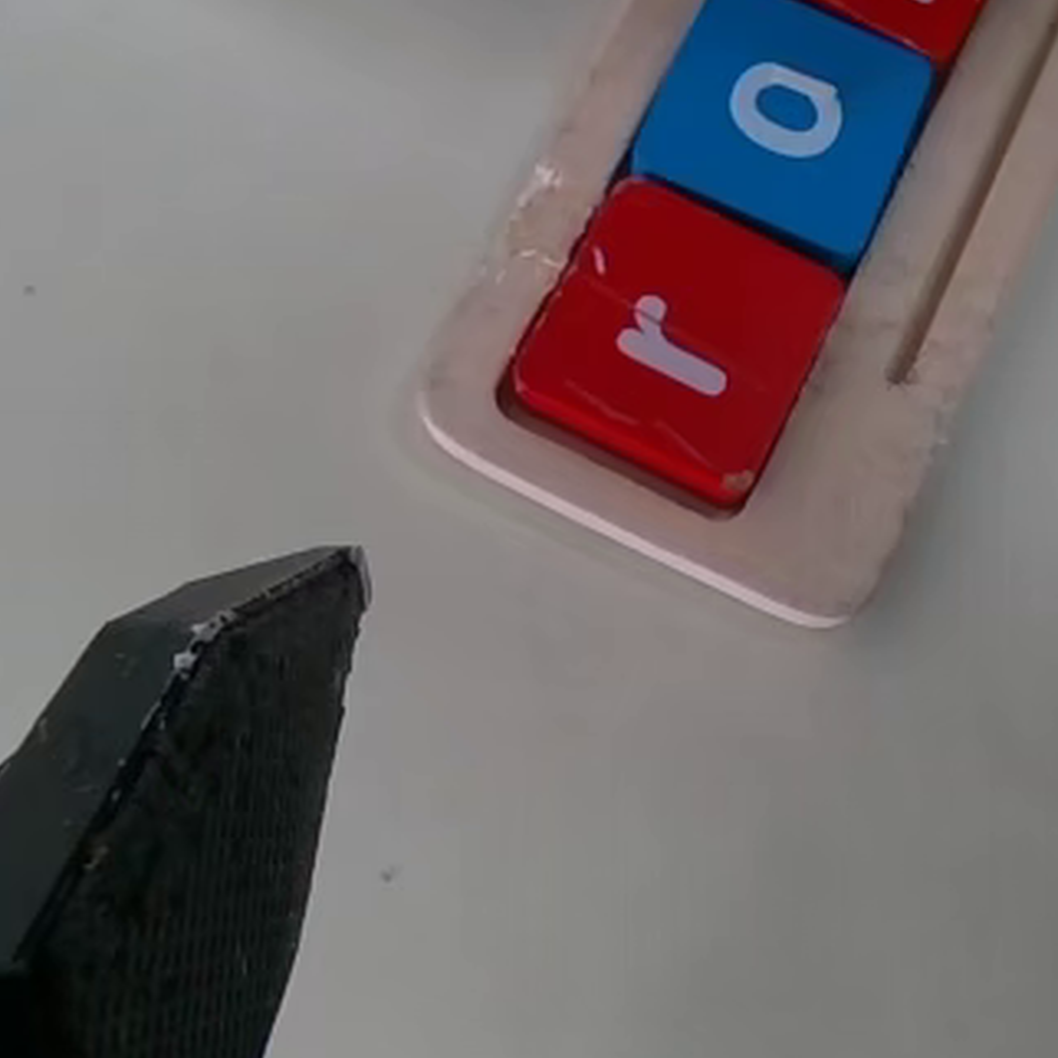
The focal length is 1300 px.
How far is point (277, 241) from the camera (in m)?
0.157
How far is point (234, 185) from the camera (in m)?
0.158
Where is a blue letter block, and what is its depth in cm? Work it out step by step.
Position in the image: (783, 116)
Edge pixels: (673, 66), (900, 172)
Span in pixels = √((900 − 673)² + (172 − 66)²) = 251 px
Physical span ≈ 3.1 cm
Depth = focal length × physical span / span in pixels = 1300 × 3.1 / 251 = 16.1 cm
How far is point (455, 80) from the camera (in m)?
0.166
